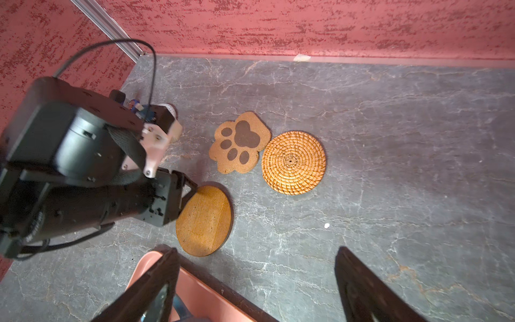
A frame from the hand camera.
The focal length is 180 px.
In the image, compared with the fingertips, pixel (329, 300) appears lower.
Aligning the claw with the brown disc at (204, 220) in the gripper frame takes 8.3 cm to the left and 14.6 cm down.
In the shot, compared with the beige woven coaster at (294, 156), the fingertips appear lower.
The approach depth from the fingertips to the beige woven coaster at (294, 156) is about 21.3 cm.
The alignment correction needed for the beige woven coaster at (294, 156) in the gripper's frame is 7.1 cm to the right and 5.0 cm down.
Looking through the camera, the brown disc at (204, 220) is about 31.2 cm away.
